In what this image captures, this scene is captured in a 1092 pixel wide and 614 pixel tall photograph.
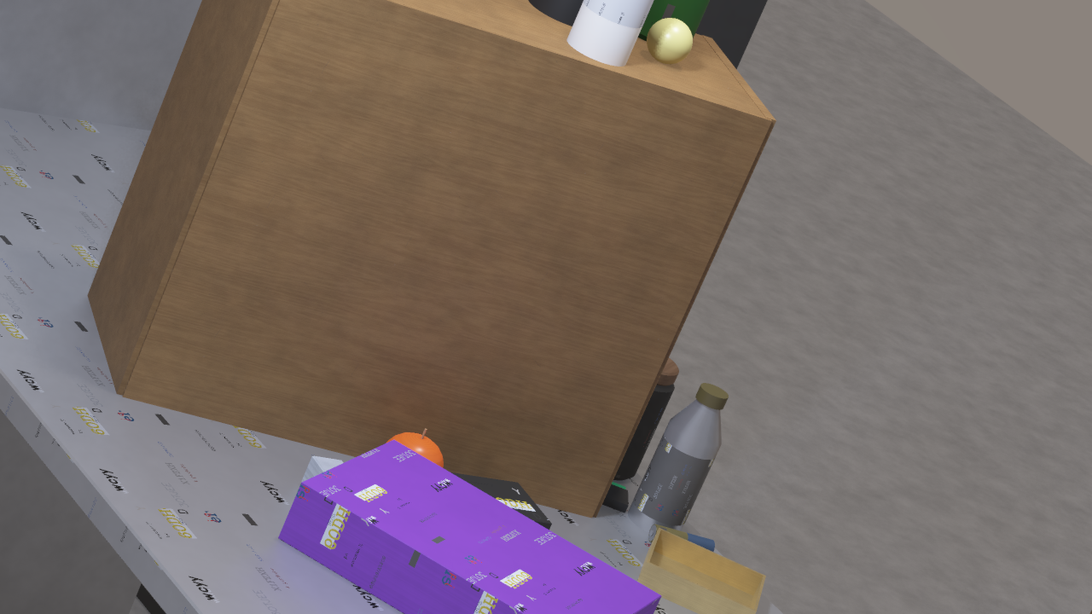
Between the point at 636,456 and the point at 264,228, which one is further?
the point at 636,456

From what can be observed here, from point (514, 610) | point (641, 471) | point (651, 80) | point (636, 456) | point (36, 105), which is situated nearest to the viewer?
point (514, 610)

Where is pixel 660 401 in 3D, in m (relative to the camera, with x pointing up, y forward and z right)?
(-0.095, 3.492, 0.115)

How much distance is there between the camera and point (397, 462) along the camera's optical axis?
318.5 centimetres

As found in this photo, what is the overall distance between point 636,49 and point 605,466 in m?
0.410

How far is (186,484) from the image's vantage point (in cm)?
310.8

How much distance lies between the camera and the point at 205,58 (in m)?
3.246

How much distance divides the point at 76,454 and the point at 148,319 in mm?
182

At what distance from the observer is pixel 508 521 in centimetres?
316.4

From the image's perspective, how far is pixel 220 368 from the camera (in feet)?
10.623

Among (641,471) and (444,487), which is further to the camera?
(641,471)

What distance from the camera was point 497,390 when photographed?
332.0cm

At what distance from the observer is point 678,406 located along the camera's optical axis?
6020mm

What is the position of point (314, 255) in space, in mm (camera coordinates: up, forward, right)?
(48, 3211, -214)

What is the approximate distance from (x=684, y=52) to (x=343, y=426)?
48.0 cm

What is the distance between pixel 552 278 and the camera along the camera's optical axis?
328.2 cm

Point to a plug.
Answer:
[617,497]

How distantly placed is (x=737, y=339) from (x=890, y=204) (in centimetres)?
135.0

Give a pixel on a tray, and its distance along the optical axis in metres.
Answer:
[699, 577], 3.373 metres
